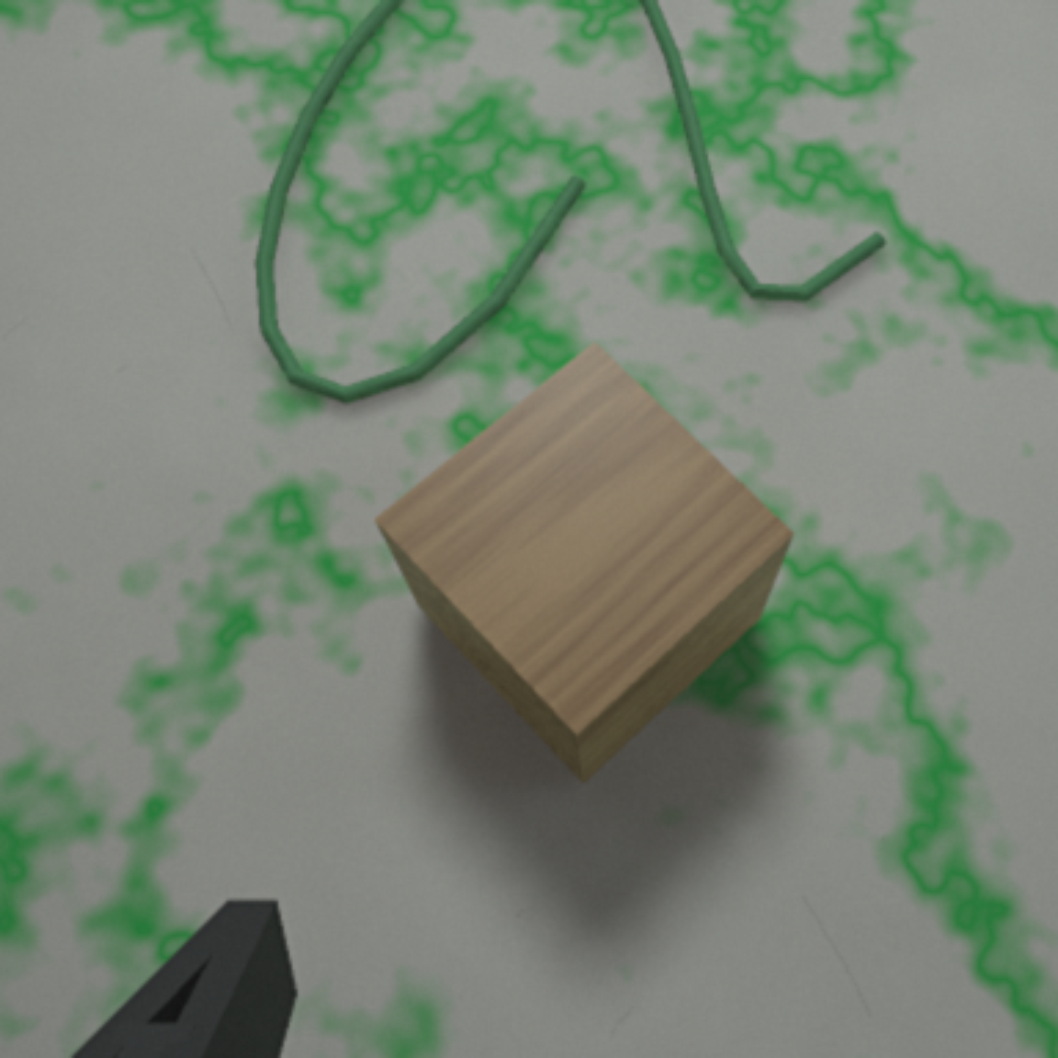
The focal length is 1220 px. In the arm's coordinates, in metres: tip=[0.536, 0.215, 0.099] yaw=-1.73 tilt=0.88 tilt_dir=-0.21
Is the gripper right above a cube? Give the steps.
Cube: at (588, 557)
Where the gripper would land if lowered vertically: (745, 963)
Error right in the picture ≈ -0.024 m
Error up in the picture ≈ 0.049 m
Picture right, in the arm's axes = (cos(yaw), sin(yaw)) = (cos(-1.73), sin(-1.73)) = (-0.159, -0.987)
Picture up, in the arm's axes = (-sin(yaw), cos(yaw)) = (0.987, -0.159)
Move = error right × picture right + error up × picture up = -0.024 × (-0.159, -0.987) + 0.049 × (0.987, -0.159) = (0.052, 0.016) m
Target = tip + move = (0.536, 0.215) + (0.052, 0.016) = (0.588, 0.231) m
Distance to move = √(0.052² + 0.016²) = 0.054 m
Lined up (within 0.02 m)? 0.054 ≥ 0.02, so no
